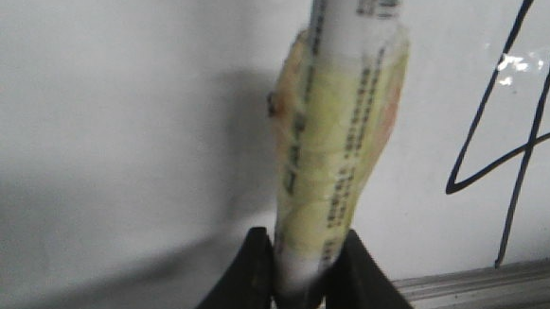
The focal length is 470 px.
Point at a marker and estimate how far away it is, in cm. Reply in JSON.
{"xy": [335, 99], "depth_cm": 7.9}
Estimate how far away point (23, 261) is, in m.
0.124
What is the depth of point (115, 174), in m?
0.124
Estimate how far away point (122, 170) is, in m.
0.125
